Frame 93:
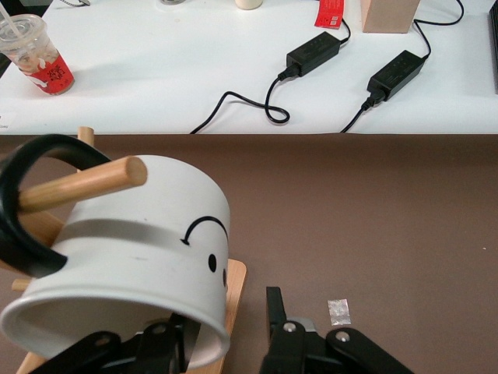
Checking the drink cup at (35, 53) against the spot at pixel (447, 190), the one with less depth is the spot at pixel (447, 190).
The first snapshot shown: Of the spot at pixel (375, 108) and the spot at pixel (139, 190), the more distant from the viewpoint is the spot at pixel (375, 108).
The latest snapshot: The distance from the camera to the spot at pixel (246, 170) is 484 mm.
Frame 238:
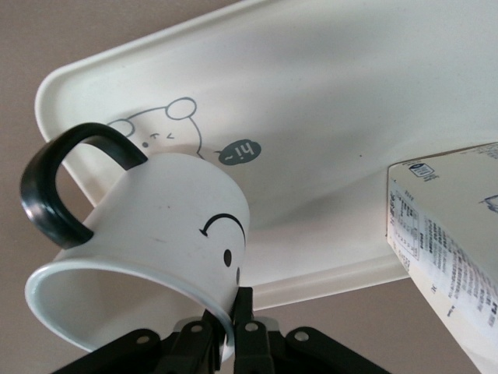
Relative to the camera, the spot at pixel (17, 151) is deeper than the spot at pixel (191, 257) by 72 mm.
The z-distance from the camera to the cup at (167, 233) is 122 mm.
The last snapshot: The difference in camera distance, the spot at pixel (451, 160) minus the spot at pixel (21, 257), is -55 mm.
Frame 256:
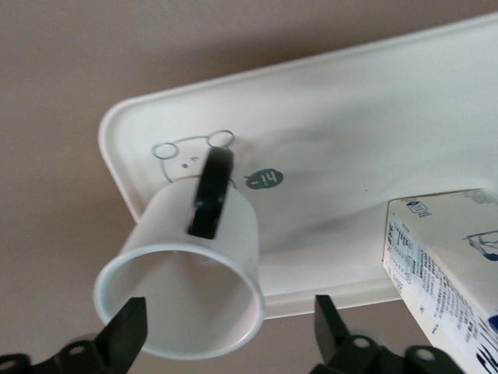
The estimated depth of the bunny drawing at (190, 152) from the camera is 216 mm.
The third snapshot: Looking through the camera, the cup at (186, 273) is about 241 mm away.
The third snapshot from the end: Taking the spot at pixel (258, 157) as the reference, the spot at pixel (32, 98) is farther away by 114 mm.
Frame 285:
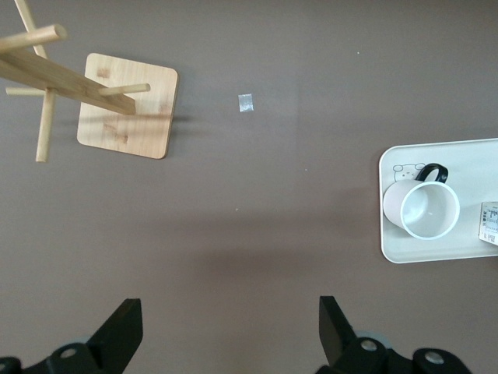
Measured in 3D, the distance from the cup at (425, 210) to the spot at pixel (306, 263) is 244 mm.
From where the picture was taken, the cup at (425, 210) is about 562 mm away.
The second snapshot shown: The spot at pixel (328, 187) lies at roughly 208 mm from the camera.
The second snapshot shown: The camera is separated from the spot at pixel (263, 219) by 221 mm.
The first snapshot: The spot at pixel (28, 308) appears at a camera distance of 125 mm.
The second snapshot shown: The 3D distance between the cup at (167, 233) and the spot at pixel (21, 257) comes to 194 mm.
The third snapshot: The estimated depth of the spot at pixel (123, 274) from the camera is 182 mm.
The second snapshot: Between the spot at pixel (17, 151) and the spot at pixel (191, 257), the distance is 155 mm.
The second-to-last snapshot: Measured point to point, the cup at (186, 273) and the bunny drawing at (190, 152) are 98 mm apart.
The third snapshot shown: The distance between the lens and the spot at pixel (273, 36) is 182 mm.
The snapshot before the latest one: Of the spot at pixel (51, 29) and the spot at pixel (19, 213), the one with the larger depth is the spot at pixel (19, 213).
